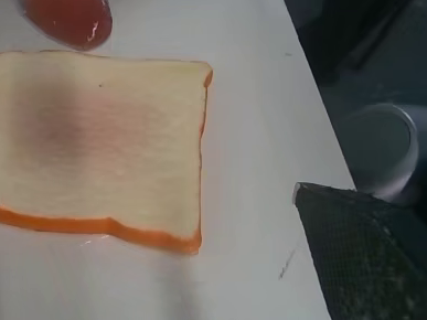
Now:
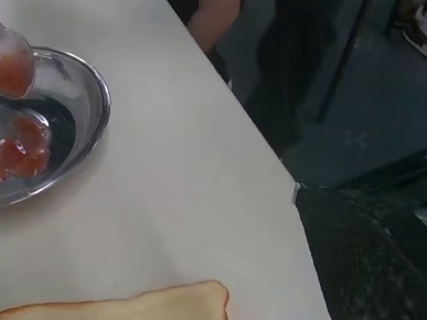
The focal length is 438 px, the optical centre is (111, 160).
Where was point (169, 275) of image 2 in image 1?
[173, 57]
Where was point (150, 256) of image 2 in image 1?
[162, 43]
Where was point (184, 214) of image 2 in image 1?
[197, 23]
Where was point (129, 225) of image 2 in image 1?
[151, 22]
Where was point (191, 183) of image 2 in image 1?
[209, 4]
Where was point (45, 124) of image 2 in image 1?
out of view
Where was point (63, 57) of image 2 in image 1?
out of view
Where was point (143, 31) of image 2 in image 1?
out of view
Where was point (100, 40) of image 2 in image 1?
out of view
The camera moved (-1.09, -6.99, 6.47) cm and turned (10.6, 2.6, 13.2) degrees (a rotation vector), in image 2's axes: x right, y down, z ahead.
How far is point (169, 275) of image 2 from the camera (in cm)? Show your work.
Same point in image 1: (173, 57)
Lens distortion: small
Without the rotation = (173, 57) rotated by (-10.6, -2.6, -13.2) degrees = (136, 131)
Parallax in y = 131 − 275 = -144 px
Pixels from centre = 131 − 160 = -29 px
Depth = (focal length × move down − pixels from centre × move ahead) / parallax = (438 × (-6.99) − (-29) × 6.47) / (-144) = (-3061.62 − (-187.63)) / (-144) = -2873.99 / (-144) = 20.0 cm
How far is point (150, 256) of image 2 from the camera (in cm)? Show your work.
Same point in image 1: (162, 43)
Lens distortion: small
Without the rotation = (162, 43) rotated by (-10.6, -2.6, -13.2) degrees = (123, 120)
Parallax in y = 120 − 256 = -136 px
Pixels from centre = 120 − 160 = -40 px
Depth = (focal length × move down − pixels from centre × move ahead) / parallax = (438 × (-6.99) − (-40) × 6.47) / (-136) = (-3061.62 − (-258.8)) / (-136) = -2802.82 / (-136) = 20.6 cm
